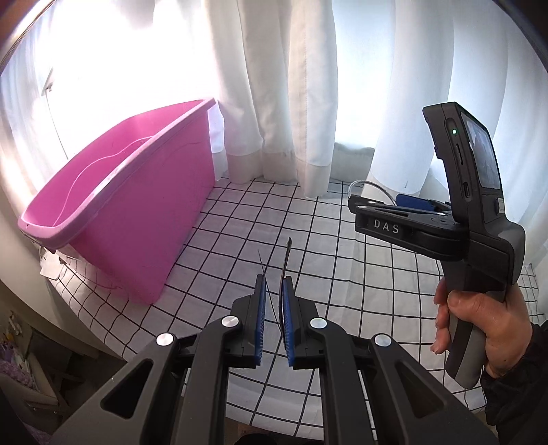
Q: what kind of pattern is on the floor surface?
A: It has a grid of thin dark lines on a pale surface, like small tiles.
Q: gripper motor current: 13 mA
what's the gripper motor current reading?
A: 13 mA
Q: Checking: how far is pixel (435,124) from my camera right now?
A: 9.3 centimetres
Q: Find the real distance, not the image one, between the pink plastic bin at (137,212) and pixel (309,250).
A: 24.0 centimetres
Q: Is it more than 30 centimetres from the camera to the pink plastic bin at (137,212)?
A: no
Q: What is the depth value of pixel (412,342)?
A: 20.2 centimetres
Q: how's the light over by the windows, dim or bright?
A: very bright, washed out in places
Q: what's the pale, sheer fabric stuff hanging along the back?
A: curtains
